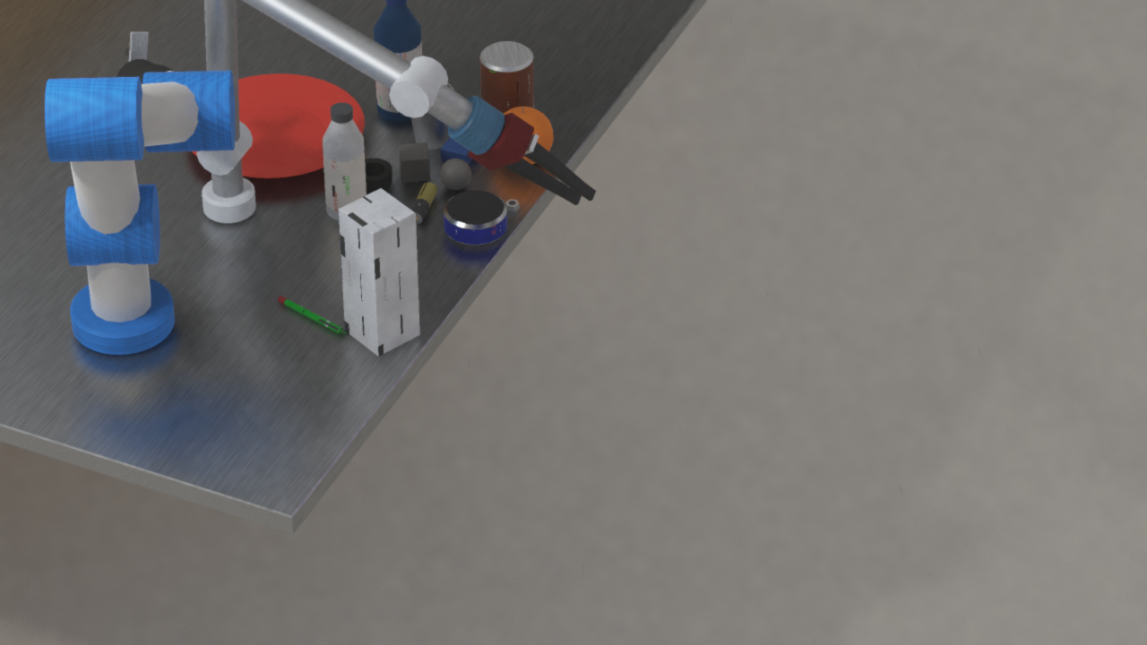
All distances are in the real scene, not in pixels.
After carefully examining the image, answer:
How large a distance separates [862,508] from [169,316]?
1.379 meters

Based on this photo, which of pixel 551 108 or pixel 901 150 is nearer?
pixel 551 108

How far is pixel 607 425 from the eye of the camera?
5.295 metres

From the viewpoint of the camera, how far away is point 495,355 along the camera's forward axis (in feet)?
17.834

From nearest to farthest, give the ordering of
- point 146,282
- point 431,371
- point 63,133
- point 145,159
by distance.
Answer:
point 63,133
point 146,282
point 145,159
point 431,371

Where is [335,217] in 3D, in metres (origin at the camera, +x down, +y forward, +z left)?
(-0.142, 4.414, 0.320)

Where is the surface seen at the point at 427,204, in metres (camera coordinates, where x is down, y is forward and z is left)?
(-0.159, 4.418, 0.196)

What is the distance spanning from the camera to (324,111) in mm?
4601

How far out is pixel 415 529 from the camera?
200.76 inches

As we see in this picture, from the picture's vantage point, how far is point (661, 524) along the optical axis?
201.19 inches

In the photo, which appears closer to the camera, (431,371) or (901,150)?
(431,371)

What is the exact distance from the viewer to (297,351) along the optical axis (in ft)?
13.768

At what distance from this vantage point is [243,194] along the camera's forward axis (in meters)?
4.401

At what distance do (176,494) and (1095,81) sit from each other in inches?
102.12

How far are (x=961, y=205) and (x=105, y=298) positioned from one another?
2053mm

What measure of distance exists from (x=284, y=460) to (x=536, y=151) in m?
0.497

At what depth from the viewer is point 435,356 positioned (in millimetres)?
5432
